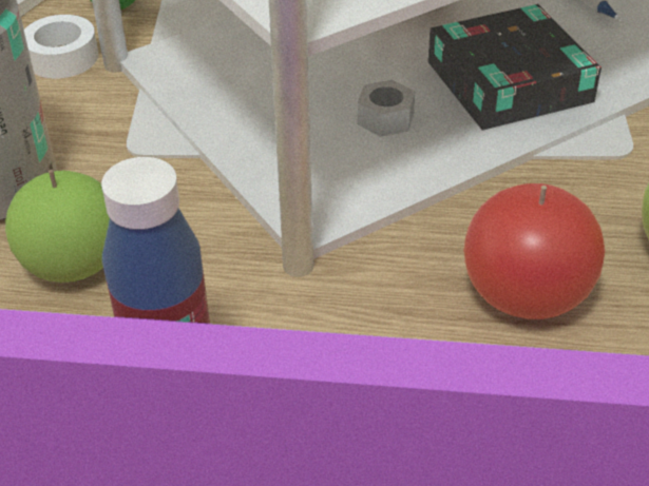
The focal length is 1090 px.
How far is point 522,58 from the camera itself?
67.4cm

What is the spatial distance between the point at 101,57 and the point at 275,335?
0.45 meters

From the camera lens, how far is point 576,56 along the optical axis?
675 millimetres

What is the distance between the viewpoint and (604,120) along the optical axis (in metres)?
0.68

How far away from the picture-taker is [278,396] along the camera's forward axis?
343 mm

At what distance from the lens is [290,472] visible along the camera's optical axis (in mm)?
370

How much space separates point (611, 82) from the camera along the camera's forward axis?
702 millimetres

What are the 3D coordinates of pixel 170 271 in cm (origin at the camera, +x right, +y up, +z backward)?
(-6.4, -1.2, -45.2)

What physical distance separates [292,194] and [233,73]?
0.20 metres

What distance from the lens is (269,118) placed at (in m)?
0.68

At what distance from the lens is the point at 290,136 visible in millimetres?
523

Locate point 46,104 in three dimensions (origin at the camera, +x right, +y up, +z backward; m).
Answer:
(-0.180, 0.090, -0.706)

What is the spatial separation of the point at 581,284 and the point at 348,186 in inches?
6.26

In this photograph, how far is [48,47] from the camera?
28.35 inches

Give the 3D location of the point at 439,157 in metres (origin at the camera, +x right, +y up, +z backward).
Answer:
(0.068, 0.051, -0.649)
